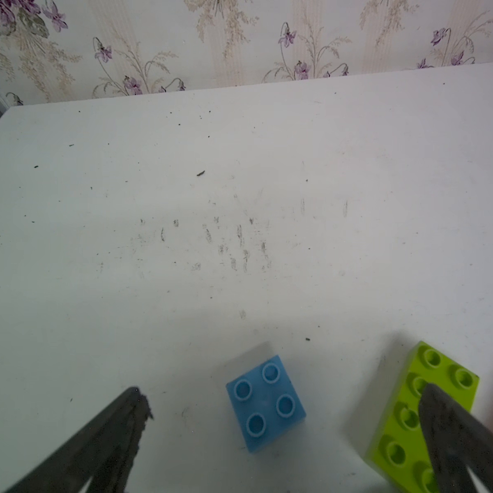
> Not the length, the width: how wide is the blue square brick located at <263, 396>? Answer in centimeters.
It's about 3.1 centimeters across.
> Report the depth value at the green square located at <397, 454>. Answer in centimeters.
Close to 12.7 centimeters.
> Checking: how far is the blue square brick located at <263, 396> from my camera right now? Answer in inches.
It's roughly 5.5 inches from the lens.
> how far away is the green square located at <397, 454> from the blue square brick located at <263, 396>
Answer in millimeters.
Somewhere around 66 millimeters.
